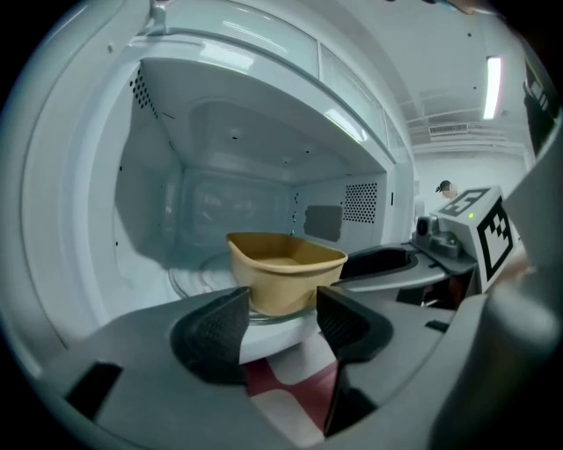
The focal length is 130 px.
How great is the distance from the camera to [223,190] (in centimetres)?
31.3

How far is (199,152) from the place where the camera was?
185 mm

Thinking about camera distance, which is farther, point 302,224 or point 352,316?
point 302,224

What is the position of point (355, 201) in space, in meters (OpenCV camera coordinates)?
(0.130, -0.044, 0.219)

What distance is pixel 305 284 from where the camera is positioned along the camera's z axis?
9.8 centimetres

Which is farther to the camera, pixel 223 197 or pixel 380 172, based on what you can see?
pixel 223 197

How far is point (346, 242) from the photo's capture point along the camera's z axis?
0.769 ft

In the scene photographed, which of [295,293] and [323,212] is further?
[323,212]

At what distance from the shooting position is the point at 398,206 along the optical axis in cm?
18.7

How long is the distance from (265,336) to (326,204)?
26.0 centimetres

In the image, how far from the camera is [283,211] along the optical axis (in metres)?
0.403

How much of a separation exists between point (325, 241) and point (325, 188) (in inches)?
4.59

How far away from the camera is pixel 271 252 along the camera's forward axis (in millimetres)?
201

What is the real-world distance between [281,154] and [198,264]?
23.3cm

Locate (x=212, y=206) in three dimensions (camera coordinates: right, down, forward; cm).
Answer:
(-17.4, -4.9, 30.3)

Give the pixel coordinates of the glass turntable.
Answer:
(198, 276)

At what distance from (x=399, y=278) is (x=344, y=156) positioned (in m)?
0.154

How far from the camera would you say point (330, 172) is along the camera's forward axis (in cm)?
23.8
